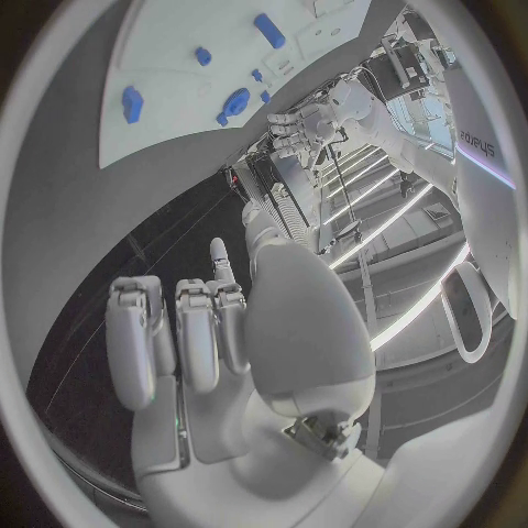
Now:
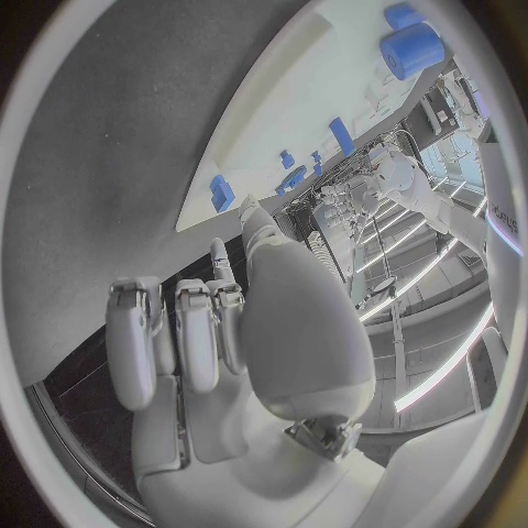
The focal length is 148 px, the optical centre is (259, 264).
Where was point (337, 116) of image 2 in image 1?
[262, 11]
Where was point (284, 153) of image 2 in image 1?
[199, 49]
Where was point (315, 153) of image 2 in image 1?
[255, 72]
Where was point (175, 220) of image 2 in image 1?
[96, 154]
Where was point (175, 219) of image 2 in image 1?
[96, 152]
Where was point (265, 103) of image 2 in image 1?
out of view
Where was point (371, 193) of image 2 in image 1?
[325, 121]
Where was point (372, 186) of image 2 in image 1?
[326, 114]
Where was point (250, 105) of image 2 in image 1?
out of view
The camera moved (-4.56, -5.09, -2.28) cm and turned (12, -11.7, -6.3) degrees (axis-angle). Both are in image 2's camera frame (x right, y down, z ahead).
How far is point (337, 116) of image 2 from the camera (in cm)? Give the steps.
In image 1: (262, 11)
Lens distortion: too large to triangulate
Estimated depth ~ 12.0 cm
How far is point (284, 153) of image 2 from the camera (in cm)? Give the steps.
In image 1: (199, 49)
Lens distortion: too large to triangulate
Estimated depth ~ 13.9 cm
